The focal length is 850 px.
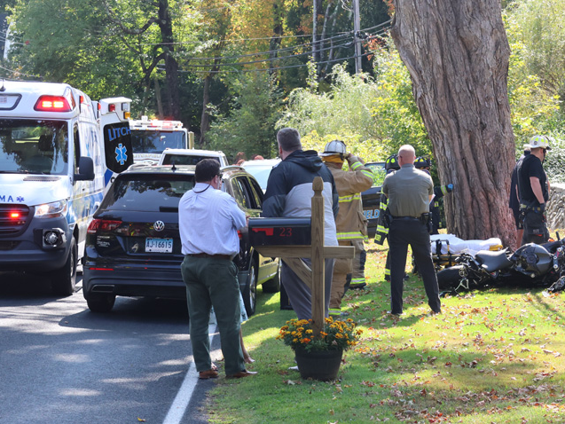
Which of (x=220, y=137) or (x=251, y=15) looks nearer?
(x=220, y=137)

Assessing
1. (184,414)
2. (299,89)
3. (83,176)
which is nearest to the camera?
(184,414)

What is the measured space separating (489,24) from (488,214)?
3034mm

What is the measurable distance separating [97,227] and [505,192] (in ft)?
22.3

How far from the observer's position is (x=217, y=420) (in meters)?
6.29

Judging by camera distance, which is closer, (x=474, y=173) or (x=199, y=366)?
(x=199, y=366)

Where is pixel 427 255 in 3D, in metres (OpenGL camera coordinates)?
(1.69, -0.51, -9.85)

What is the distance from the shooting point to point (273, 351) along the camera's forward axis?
28.4ft

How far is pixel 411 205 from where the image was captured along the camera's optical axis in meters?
9.74

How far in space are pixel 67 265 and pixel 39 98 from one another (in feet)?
8.33

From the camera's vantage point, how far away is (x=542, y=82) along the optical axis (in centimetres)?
3104

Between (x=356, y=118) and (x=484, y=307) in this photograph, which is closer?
(x=484, y=307)

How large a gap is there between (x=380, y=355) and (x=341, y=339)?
128 centimetres

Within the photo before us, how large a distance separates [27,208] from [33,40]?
37366mm

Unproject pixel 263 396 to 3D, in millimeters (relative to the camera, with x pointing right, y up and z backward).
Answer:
(-149, -1480, -6874)

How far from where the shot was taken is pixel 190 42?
156 ft

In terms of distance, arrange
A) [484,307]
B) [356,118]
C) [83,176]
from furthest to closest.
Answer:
1. [356,118]
2. [83,176]
3. [484,307]

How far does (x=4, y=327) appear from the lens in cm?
976

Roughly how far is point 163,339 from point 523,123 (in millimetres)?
14266

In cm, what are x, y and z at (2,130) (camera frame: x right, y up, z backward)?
(-405, 118, -1258)

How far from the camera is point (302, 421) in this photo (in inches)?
239

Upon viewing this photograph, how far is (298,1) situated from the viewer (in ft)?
179

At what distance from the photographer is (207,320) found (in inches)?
294
